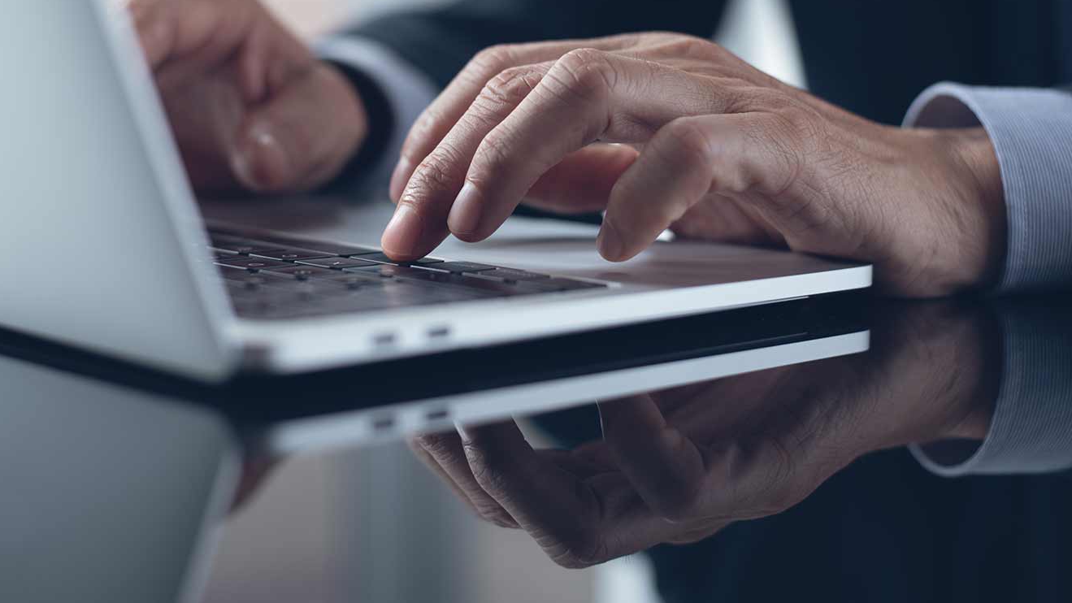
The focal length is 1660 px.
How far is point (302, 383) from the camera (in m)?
0.41
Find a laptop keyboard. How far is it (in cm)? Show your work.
Location: (356, 277)
Edges: (220, 273), (602, 284)
Size in pixels = sqrt((602 - 220)**2 + (284 - 273)**2) = 382 px
True size ~ 10.3 cm
Depth = focal length * true size / size in pixels = 1660 * 10.3 / 382 = 44.8 cm
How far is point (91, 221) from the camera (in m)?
0.38
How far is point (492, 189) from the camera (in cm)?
47.4
